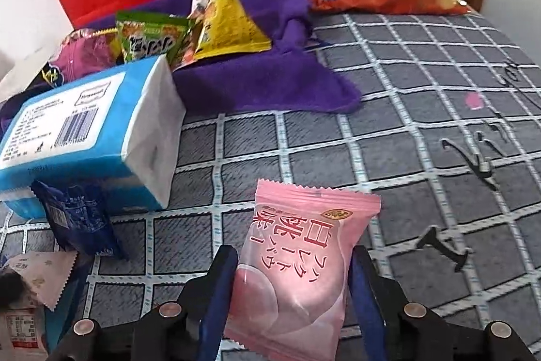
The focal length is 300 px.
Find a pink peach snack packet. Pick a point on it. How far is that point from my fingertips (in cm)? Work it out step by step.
Where the fingertips would meet: at (295, 259), depth ~ 12.9 cm
Pink peach snack packet: at (301, 274), depth ~ 10.1 cm
Ahead = object depth - fingertip depth = 10.1 - 12.9 = -2.8 cm
Right of the fingertips ~ 0.2 cm
Down from the fingertips ~ -0.2 cm
Total distance = sqrt(ahead**2 + right**2 + down**2) = sqrt((-2.8)**2 + 0.2**2 + (-0.2)**2) = 2.8 cm
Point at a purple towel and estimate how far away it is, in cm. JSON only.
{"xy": [268, 80], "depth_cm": 19.6}
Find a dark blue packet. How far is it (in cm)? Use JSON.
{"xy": [76, 218], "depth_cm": 13.3}
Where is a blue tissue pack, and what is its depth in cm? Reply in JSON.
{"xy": [93, 133], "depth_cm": 13.3}
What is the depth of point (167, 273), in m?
0.15
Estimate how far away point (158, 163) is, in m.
0.16
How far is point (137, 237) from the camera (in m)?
0.16
